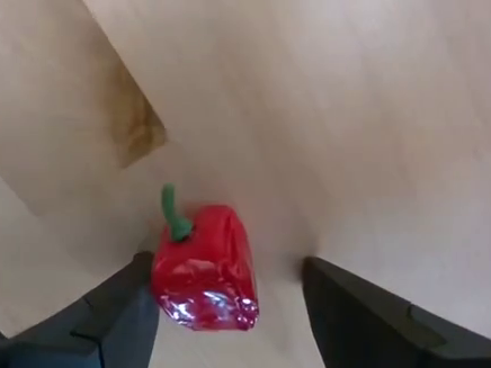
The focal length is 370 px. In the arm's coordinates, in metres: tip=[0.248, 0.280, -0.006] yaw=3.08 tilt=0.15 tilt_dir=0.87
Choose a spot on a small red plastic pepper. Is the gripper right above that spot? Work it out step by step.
Small red plastic pepper: at (202, 280)
Where the gripper would land: (236, 267)
Offset right in the picture ≈ -0.008 m
Offset up in the picture ≈ 0.015 m, after correcting for the viewing angle (in raw pixels, the point is below the landing spot)
Picture right, in the arm's axes = (cos(yaw), sin(yaw)) = (cos(3.08), sin(3.08)) = (-0.998, 0.062)
Picture up, in the arm's axes = (-sin(yaw), cos(yaw)) = (-0.062, -0.998)
Move = offset right × picture right + offset up × picture up = -0.008 × (-0.998, 0.062) + 0.015 × (-0.062, -0.998) = (0.007, -0.015) m
Goal = tip + move = (0.248, 0.280) + (0.007, -0.015) = (0.255, 0.265) m
Length of the move = √(0.007² + (-0.015)²) = 0.017 m
Lined up (within 0.02 m)? 0.017 < 0.02, so yes
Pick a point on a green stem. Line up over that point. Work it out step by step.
Green stem: at (179, 223)
Where the gripper would land: (236, 267)
Offset right in the picture ≈ -0.014 m
Offset up in the picture ≈ 0.022 m
Picture right, in the arm's axes = (cos(yaw), sin(yaw)) = (cos(3.08), sin(3.08)) = (-0.998, 0.062)
Picture up, in the arm's axes = (-sin(yaw), cos(yaw)) = (-0.062, -0.998)
Move = offset right × picture right + offset up × picture up = -0.014 × (-0.998, 0.062) + 0.022 × (-0.062, -0.998) = (0.013, -0.023) m
Goal = tip + move = (0.248, 0.280) + (0.013, -0.023) = (0.261, 0.257) m
Length of the move = √(0.013² + (-0.023)²) = 0.026 m
Lined up before moving (within 0.02 m)? 0.026 ≥ 0.02, so no
